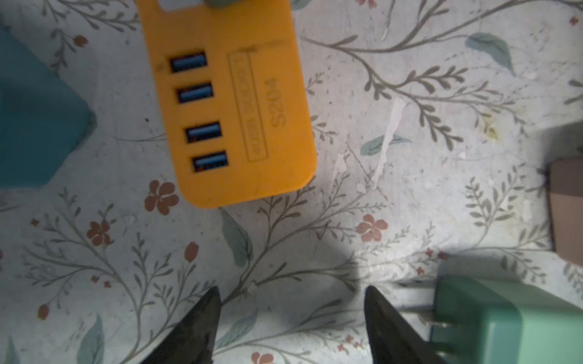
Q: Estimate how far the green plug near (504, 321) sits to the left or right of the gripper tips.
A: 82 mm right
